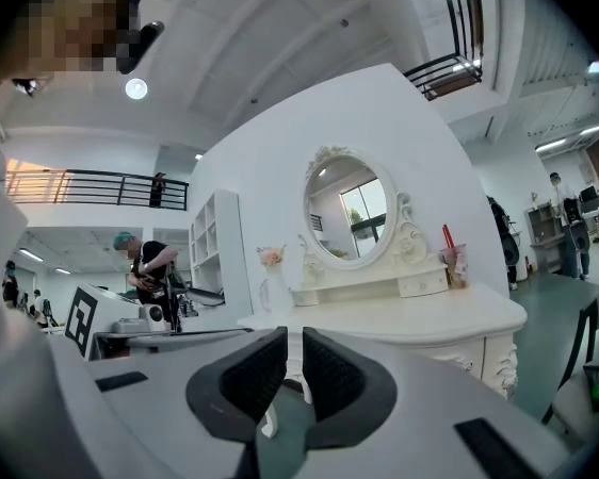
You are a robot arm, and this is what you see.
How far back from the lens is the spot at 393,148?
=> 26.1 in
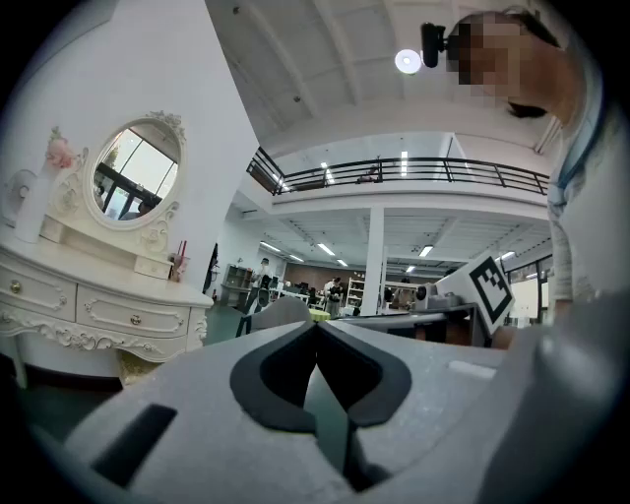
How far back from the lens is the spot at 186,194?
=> 27.3 in
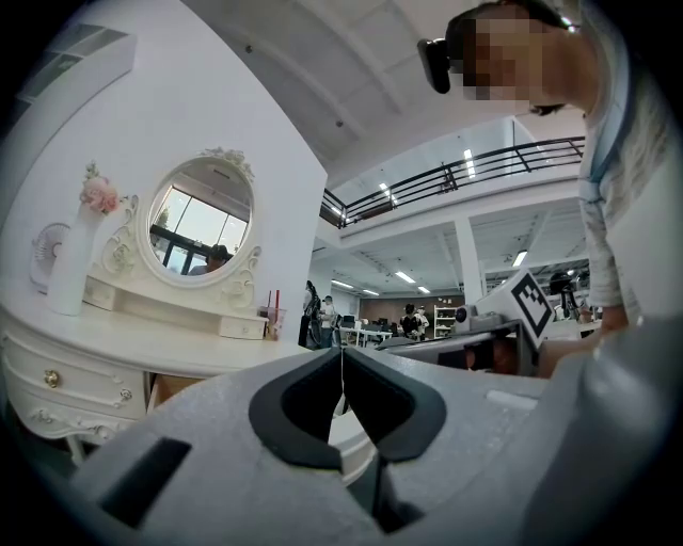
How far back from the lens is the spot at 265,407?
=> 1.8 in
